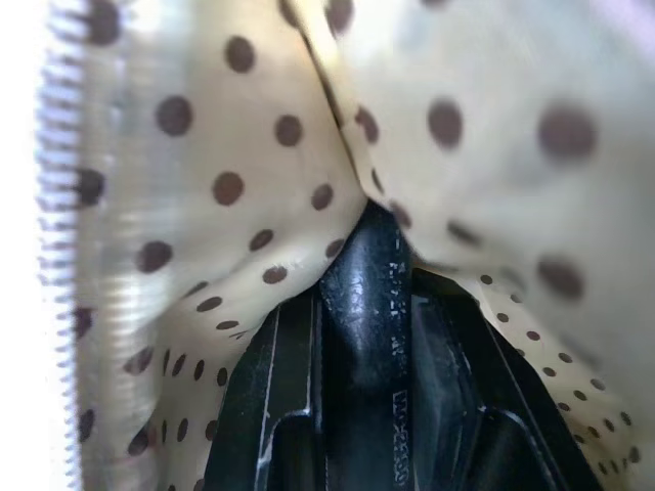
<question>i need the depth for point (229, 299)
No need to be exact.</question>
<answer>Roughly 7 centimeters</answer>
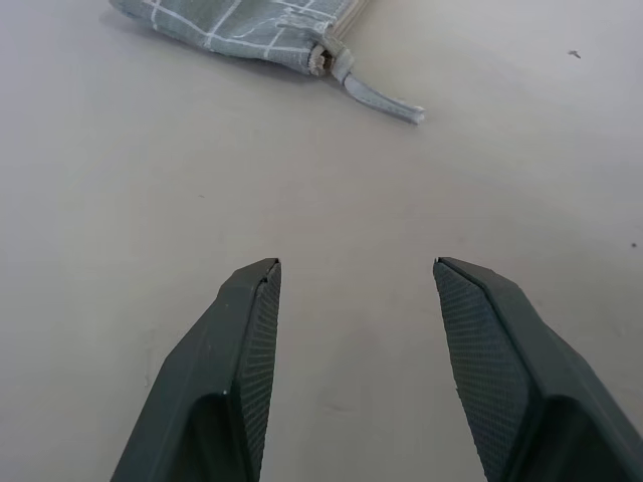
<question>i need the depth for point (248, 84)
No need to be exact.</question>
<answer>Roughly 18 centimeters</answer>
